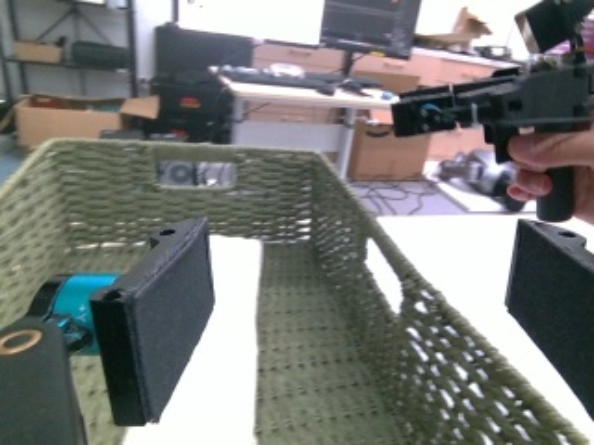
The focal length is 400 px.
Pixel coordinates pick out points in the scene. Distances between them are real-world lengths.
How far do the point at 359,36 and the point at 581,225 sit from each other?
1.487 metres

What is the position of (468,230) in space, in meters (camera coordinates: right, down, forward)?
(0.262, 0.013, 0.600)

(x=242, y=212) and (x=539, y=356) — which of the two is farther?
(x=242, y=212)

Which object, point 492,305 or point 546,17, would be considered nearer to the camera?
point 546,17

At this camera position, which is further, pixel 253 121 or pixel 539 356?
pixel 253 121

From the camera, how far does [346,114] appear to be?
2.081 m

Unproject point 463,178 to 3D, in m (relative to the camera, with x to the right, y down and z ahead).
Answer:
(1.127, -0.297, 2.666)

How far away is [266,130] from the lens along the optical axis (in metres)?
2.038

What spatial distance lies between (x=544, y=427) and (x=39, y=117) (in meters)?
2.692

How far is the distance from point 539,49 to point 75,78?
3274 millimetres

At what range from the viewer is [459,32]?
3071 millimetres

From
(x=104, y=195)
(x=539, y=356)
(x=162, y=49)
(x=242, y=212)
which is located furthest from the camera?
(x=162, y=49)

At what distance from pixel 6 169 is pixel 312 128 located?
1622mm

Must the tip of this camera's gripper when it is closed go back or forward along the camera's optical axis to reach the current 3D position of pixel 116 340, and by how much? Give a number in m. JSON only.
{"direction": "back", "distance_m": 0.045}

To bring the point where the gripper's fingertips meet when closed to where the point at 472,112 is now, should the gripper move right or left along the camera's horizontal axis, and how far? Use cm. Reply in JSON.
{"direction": "right", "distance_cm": 9.9}

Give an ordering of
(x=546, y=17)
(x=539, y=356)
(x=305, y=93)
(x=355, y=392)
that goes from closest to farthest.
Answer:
(x=546, y=17) < (x=355, y=392) < (x=539, y=356) < (x=305, y=93)

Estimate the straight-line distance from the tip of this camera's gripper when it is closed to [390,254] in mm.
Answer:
168

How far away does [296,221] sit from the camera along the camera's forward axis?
465 mm

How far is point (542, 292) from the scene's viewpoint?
86 millimetres

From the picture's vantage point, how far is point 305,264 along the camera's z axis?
1.440ft

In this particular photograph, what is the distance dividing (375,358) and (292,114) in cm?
197.1

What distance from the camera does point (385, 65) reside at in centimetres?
271.5

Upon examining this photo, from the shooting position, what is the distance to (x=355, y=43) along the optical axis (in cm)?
187.8

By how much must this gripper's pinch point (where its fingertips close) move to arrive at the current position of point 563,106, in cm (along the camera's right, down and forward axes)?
(14.5, -7.8, 12.1)

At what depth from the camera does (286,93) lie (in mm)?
1566

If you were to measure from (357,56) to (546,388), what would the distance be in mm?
1950

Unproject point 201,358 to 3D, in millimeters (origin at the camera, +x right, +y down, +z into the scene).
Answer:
(-72, 103, 309)
